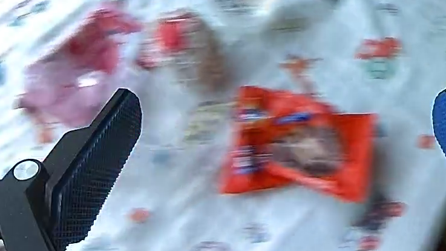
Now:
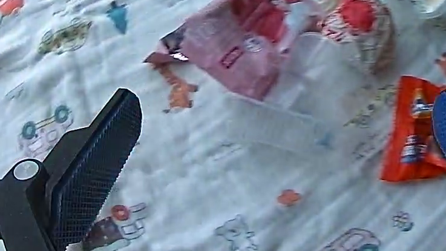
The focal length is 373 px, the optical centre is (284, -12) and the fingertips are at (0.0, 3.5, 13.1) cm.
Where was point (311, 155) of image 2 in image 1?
[154, 174]
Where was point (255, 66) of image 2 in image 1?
[84, 99]
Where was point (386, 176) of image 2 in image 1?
[227, 188]
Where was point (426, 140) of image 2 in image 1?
[267, 149]
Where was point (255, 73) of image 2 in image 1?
[83, 105]
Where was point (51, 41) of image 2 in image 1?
out of view
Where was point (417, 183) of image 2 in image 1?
[264, 193]
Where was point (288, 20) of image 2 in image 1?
[124, 51]
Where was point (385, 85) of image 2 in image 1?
[225, 99]
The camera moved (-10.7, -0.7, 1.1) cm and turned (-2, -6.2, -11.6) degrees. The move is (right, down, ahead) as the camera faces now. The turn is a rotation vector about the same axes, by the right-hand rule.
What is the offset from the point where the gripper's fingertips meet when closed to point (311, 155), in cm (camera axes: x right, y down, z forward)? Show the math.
In image 1: (154, 174)
Lens distortion: too large to triangulate
Estimated depth ≈ 23.2 cm
Right of the camera ≈ 1.9 cm
Down from the camera ≈ 11.2 cm
Offset = (right, down, depth) − fingertips = (1.9, 11.2, 23.2) − (0.0, 3.5, 13.1) = (1.9, 7.7, 10.1) cm
Between the fingers? no
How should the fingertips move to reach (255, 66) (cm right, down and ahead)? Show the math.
In image 1: (84, 99)
Lens distortion: too large to triangulate
Estimated depth ≈ 23.0 cm
Right of the camera = (x − centre x) × depth ÷ focal length = (255 − 284) × 23.0 ÷ 373 = -1.8 cm
Down from the camera = (y − centre y) × depth ÷ focal length = (66 − (-12)) × 23.0 ÷ 373 = 4.8 cm
Offset = (right, down, depth) − fingertips = (-1.8, 4.8, 23.0) − (0.0, 3.5, 13.1) = (-1.8, 1.3, 9.9) cm
Between the fingers? no
